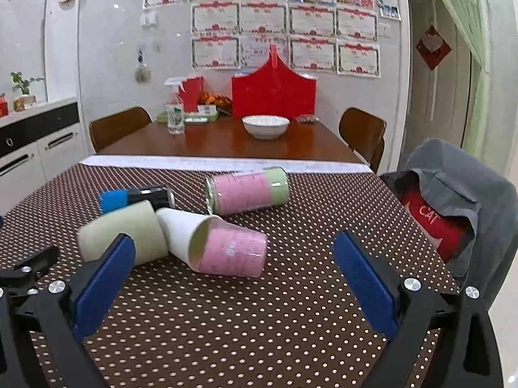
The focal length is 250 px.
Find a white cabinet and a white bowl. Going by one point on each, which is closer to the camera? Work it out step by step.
White cabinet: pixel (21, 153), depth ≈ 97.1 cm
White bowl: pixel (266, 125), depth ≈ 81.4 cm
Depths: 81.4 < 97.1
Closer to the camera: white bowl
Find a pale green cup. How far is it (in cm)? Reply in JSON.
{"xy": [136, 223], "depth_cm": 27.9}
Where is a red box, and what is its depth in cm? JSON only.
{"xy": [274, 92], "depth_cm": 115.4}
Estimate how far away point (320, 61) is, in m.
1.253
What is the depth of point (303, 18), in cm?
117.4
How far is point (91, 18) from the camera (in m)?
1.247
